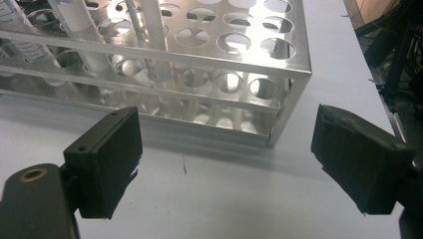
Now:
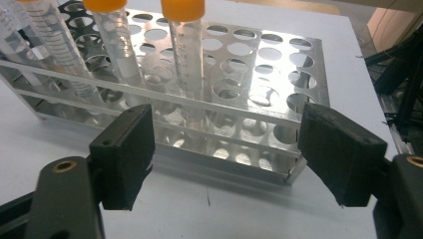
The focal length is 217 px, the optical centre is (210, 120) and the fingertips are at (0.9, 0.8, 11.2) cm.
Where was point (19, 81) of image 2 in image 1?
out of view
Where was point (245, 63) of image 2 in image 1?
[214, 11]
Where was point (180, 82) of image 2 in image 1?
[139, 32]
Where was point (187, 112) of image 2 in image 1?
[152, 70]
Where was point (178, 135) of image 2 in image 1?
[155, 102]
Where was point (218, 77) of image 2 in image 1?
[183, 26]
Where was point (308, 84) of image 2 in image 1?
[286, 29]
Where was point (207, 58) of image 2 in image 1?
[169, 8]
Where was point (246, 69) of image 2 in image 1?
[215, 17]
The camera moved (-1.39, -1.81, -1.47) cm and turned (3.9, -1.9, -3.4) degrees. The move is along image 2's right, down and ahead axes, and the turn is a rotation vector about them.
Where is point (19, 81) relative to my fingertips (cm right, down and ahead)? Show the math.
Same point in image 1: out of view, so can't triangulate
Estimated depth ~ 18.0 cm
Right of the camera ~ -16.0 cm
Down from the camera ~ -3.3 cm
Offset = (right, down, depth) - fingertips = (-16.0, -3.3, 18.0) - (0.9, 0.8, 11.2) = (-16.9, -4.1, 6.8) cm
Between the fingers? no
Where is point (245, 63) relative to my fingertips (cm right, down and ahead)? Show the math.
Same point in image 1: (214, 11)
Lens distortion: small
Corrected for the turn = (214, 11) rotated by (-3.9, 1.9, 3.4) degrees = (227, 29)
Disparity in y = 29 - 63 = -34 px
Pixels from centre = 29 - 120 = -91 px
Depth = (focal length * move down - pixels from centre * move ahead) / disparity = (217 * (-1.81) - (-91) * (-1.47)) / (-34) = (-392.77 - 133.77) / (-34) = -526.54 / (-34) = 15.5 cm
Right of the camera = (x - centre x) * depth / focal length = (245 - 210) * 15.5 / 217 = 2.5 cm
Down from the camera = (y - centre y) * depth / focal length = (63 - 120) * 15.5 / 217 = -4.1 cm
Offset = (right, down, depth) - fingertips = (2.5, -4.1, 15.5) - (0.9, 0.8, 11.2) = (1.6, -4.9, 4.3) cm
Between the fingers? no
